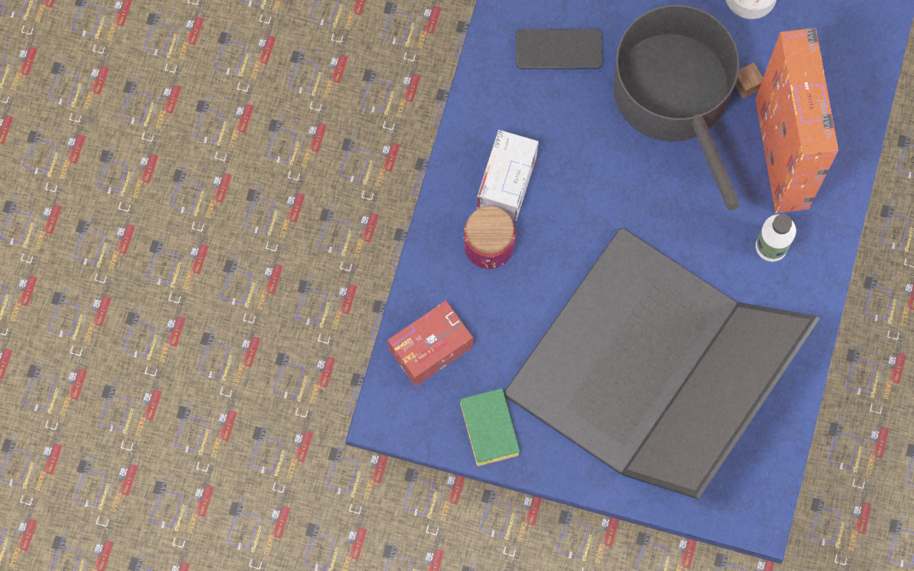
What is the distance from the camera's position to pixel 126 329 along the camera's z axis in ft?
14.059

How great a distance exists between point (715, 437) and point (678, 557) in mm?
813

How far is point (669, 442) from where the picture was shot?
3.486m

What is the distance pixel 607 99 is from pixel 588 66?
0.211ft

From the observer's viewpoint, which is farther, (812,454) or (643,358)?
(812,454)

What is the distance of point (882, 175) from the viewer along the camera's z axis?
4369 millimetres

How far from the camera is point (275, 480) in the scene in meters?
4.206

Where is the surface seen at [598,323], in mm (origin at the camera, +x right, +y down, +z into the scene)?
(229, 62, 3594)

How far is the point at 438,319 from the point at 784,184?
0.593m

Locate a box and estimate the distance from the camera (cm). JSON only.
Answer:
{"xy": [430, 343], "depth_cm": 353.1}

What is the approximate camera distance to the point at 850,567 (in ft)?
13.655

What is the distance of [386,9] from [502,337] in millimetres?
1094

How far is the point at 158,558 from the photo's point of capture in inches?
164.02

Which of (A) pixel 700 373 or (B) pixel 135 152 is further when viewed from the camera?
(B) pixel 135 152

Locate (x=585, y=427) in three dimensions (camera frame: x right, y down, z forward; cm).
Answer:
(20.5, 22.6, 354.8)

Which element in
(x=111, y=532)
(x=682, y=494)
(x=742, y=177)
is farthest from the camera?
(x=111, y=532)

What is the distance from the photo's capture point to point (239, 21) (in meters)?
4.456

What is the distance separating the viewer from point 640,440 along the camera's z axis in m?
3.542
